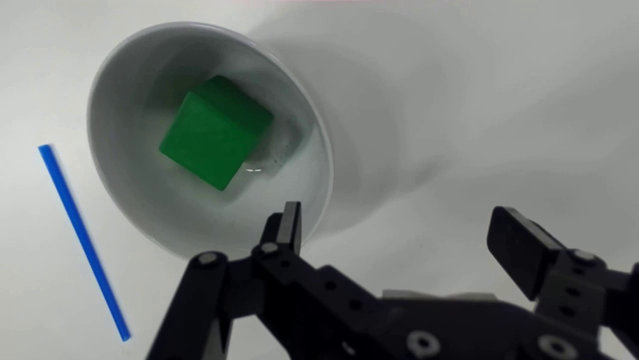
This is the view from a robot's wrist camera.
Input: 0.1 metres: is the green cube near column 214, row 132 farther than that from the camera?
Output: Yes
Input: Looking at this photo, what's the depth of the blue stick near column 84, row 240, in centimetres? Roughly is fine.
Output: The depth is 36 centimetres.
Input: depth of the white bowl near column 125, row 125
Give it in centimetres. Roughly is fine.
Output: About 23 centimetres from the camera.
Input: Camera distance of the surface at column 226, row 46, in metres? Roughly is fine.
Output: Somewhere near 0.23 metres.
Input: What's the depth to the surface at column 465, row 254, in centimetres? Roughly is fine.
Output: Looks like 29 centimetres.
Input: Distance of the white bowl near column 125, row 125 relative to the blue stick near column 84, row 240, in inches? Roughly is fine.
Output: That's roughly 8 inches.
